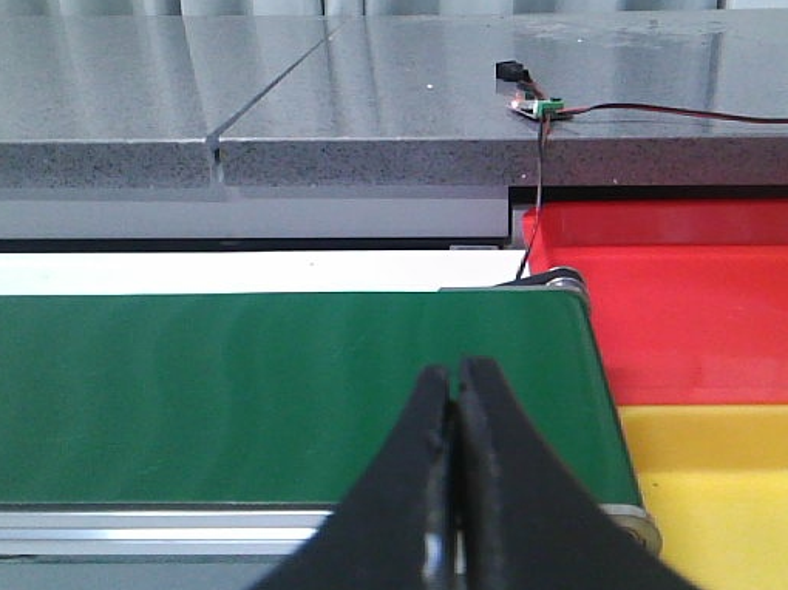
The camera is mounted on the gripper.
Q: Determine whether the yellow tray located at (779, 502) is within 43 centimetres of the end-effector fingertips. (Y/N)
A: Y
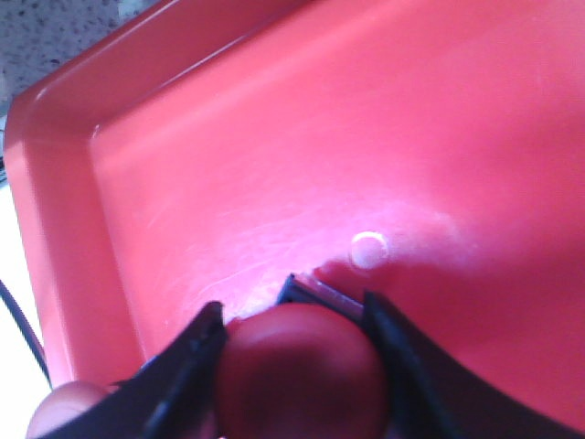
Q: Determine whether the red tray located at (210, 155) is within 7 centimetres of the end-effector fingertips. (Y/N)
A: N
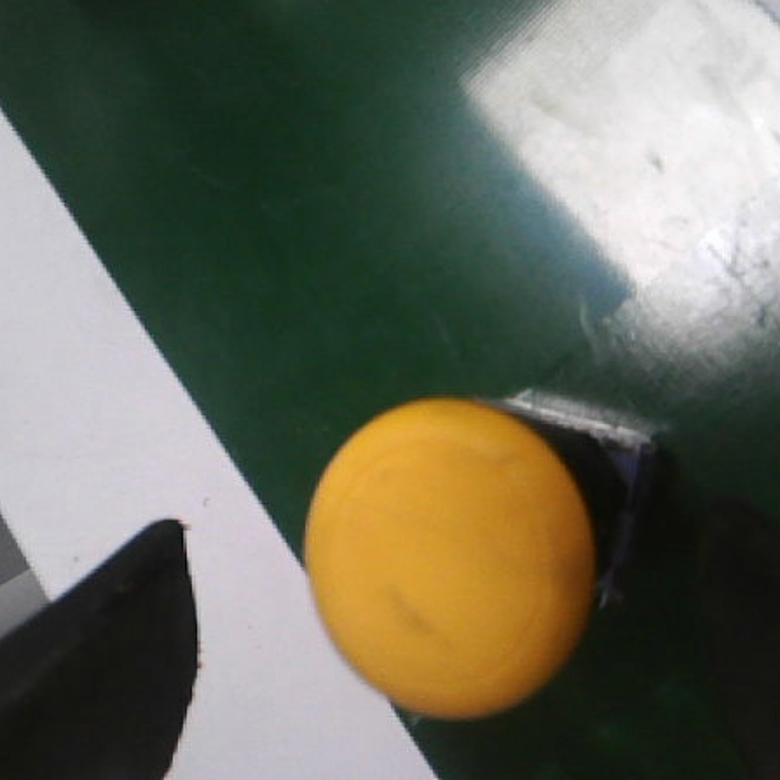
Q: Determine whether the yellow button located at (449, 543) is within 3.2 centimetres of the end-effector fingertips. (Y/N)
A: Y
